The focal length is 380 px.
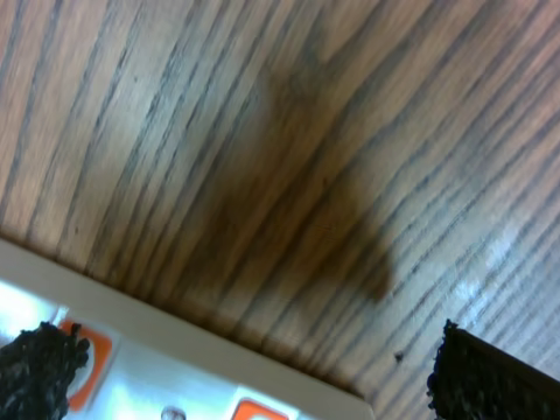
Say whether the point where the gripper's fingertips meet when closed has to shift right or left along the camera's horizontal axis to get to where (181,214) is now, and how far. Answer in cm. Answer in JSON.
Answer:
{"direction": "left", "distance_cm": 2.3}

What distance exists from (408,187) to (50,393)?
0.335 feet

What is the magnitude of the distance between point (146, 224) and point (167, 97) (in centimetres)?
3.7

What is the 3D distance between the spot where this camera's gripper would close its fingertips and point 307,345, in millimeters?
32

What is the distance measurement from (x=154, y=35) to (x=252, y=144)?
0.121ft

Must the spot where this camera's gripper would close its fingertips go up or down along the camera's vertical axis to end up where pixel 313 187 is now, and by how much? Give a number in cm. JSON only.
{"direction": "up", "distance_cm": 4.1}

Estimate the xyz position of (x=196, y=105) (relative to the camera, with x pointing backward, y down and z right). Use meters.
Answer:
(-0.099, -0.028, -0.022)

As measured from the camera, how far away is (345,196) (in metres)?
0.107

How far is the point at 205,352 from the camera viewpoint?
10.9 cm

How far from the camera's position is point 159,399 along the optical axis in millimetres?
100

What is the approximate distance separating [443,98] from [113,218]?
9.7 cm

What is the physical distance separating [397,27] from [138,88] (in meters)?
0.068

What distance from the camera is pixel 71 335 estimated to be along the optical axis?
0.090 m

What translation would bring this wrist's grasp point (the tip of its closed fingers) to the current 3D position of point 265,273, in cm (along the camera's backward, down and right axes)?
(-1.9, -1.5, 0.1)

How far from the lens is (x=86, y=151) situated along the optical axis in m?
0.102

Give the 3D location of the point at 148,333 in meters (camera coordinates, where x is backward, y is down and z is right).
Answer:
(-0.105, 0.035, -0.037)

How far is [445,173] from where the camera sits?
105mm

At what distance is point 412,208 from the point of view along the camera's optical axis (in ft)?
0.355

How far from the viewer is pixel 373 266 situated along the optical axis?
114mm

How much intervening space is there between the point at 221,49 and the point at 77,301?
7.9 centimetres

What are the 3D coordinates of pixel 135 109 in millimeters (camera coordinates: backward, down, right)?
(-99, -27, -39)

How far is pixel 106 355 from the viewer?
0.098 meters
